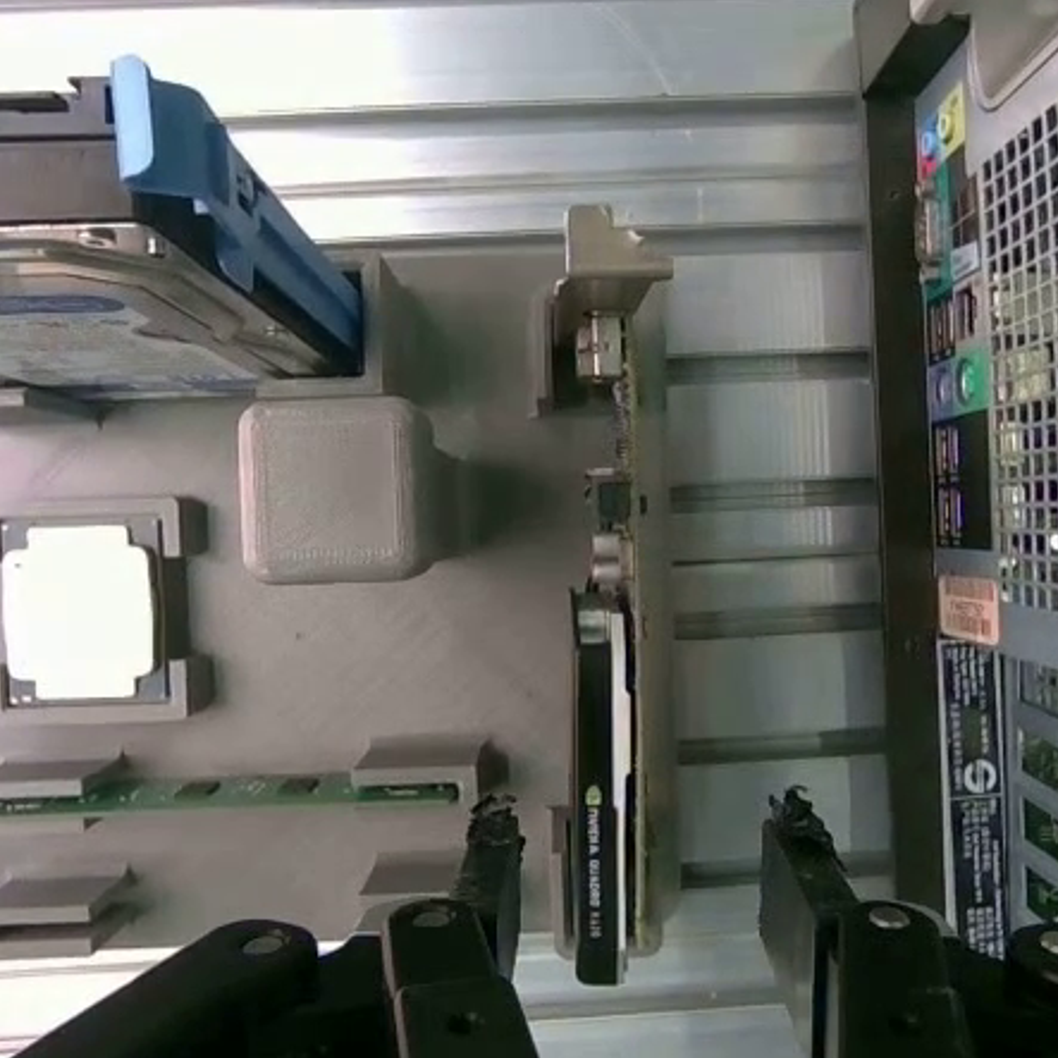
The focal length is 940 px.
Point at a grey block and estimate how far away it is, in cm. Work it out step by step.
Pixel: (335, 483)
Edges: (240, 490), (421, 490)
Apparent size = 421 − 240 = 181 px
Physical size ≈ 2.8 cm
Depth = focal length × physical size ÷ apparent size = 940 × 2.8 ÷ 181 = 14.5 cm
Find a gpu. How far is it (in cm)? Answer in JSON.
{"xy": [607, 772], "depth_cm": 21.4}
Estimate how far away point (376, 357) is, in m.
0.245
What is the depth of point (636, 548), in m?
0.210
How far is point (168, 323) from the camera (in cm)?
18.7
